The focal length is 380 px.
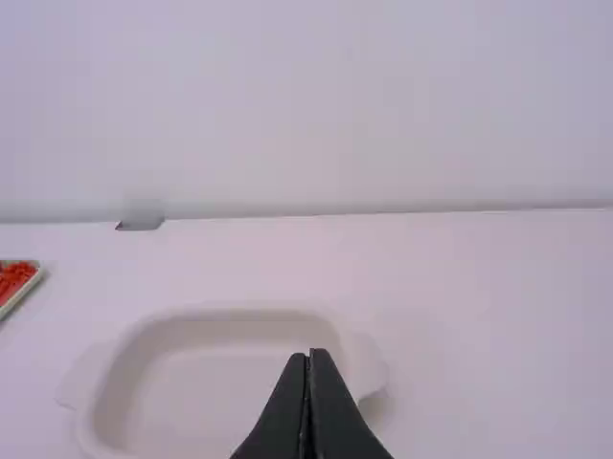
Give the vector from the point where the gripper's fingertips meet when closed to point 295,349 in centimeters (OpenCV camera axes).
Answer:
(-1.2, 7.2, 25.1)

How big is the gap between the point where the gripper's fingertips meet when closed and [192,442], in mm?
232

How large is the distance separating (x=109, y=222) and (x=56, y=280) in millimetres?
147

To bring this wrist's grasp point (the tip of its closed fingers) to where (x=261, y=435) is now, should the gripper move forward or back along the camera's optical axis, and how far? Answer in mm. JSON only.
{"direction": "back", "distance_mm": 37}

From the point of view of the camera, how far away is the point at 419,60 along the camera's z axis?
1.623 ft

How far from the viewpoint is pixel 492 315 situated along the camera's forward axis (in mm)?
385

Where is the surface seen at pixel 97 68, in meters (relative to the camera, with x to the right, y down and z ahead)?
(-0.277, -0.218, 0.489)

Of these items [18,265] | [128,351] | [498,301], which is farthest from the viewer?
[18,265]

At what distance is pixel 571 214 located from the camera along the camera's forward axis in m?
0.568

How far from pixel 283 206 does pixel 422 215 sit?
0.216 m

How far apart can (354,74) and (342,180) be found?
15.2 centimetres

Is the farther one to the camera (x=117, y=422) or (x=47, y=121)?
(x=47, y=121)

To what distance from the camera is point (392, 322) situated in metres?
0.379

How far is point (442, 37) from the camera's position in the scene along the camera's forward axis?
482mm

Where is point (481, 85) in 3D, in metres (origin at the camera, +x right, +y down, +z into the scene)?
(0.238, -0.204, 0.511)

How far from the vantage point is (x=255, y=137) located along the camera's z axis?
53.9 cm

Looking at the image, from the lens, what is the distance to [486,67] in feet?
1.640

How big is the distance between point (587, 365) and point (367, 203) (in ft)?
1.143

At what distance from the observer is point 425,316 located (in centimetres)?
38.6

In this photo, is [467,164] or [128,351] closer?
[128,351]

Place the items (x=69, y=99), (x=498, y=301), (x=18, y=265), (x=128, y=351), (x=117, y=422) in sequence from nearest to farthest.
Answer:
1. (x=117, y=422)
2. (x=128, y=351)
3. (x=498, y=301)
4. (x=18, y=265)
5. (x=69, y=99)

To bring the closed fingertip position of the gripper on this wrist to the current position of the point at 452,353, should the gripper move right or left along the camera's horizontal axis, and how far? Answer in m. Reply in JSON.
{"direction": "right", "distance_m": 0.132}

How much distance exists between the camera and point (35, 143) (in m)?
0.537

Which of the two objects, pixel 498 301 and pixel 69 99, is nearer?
pixel 498 301

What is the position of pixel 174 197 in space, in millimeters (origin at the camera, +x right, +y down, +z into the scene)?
(-207, -57, 583)

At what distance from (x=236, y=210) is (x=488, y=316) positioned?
386mm

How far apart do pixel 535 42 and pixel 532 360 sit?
1.335ft
